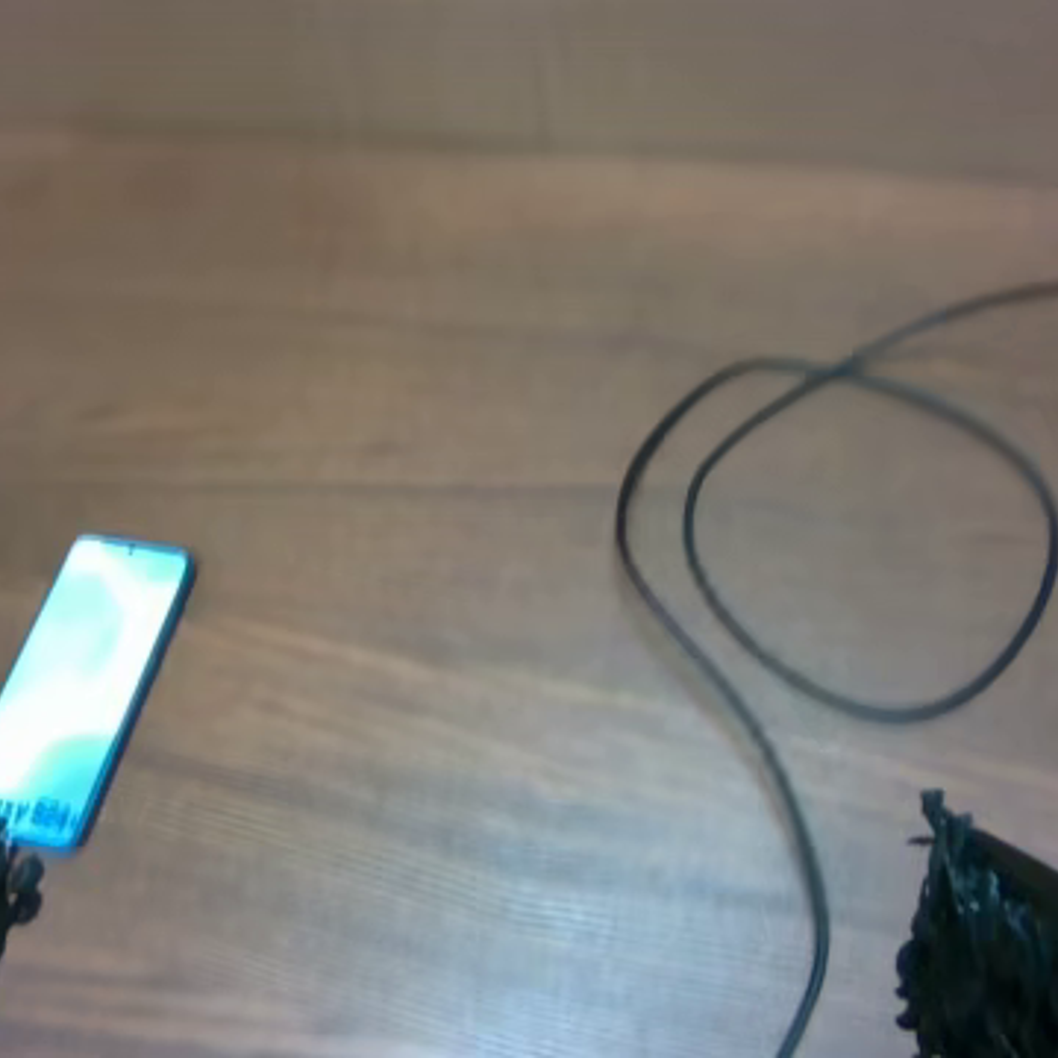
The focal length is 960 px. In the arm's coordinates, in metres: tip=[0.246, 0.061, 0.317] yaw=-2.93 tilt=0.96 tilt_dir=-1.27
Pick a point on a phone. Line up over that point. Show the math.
Phone: pixel (36, 777)
Where the gripper would land: (570, 1029)
Offset right in the picture ≈ -0.251 m
Offset up in the picture ≈ 0.107 m
Picture right, in the arm's axes = (cos(yaw), sin(yaw)) = (cos(-2.93), sin(-2.93)) = (-0.978, -0.210)
Picture up, in the arm's axes = (-sin(yaw), cos(yaw)) = (0.210, -0.978)
Move = offset right × picture right + offset up × picture up = -0.251 × (-0.978, -0.210) + 0.107 × (0.210, -0.978) = (0.268, -0.052) m
Target = tip + move = (0.246, 0.061) + (0.268, -0.052) = (0.514, 0.009) m
Distance to move = √(0.268² + (-0.052)²) = 0.273 m
Lined up to begin with (within 0.02 m)? 0.273 ≥ 0.02, so no
